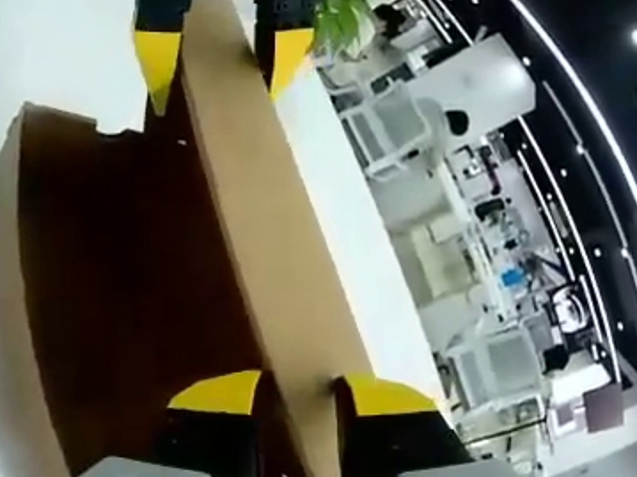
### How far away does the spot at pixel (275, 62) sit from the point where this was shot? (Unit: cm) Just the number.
16.3

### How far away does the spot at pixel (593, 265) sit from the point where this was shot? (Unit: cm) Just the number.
435.7

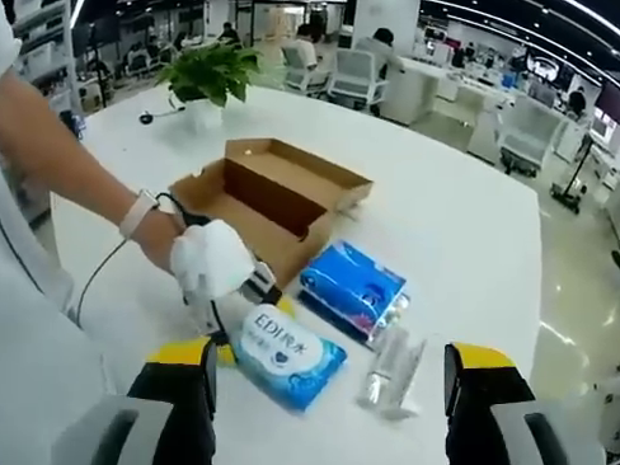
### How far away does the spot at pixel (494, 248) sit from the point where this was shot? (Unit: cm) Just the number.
51.8

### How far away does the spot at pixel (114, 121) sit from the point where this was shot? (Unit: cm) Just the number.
105.9

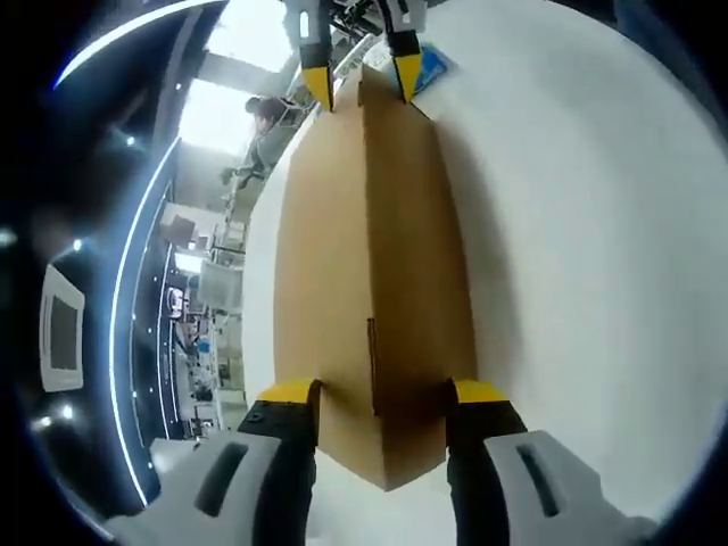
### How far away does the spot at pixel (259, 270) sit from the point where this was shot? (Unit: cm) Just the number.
64.7

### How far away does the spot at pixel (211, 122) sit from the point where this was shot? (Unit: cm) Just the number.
309.7

